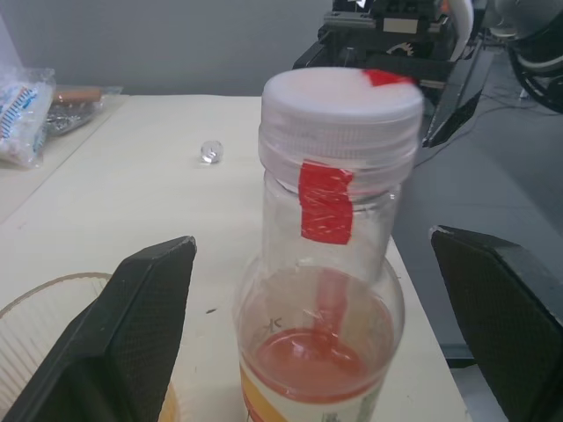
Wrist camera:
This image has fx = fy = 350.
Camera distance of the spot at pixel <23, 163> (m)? 0.433 m
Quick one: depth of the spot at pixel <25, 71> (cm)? 45.7 cm
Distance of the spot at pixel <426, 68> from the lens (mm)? 175 mm
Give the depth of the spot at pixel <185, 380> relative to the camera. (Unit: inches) 8.8 in
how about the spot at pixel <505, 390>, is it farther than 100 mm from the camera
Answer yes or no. no
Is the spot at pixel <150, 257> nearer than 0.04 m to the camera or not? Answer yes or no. no
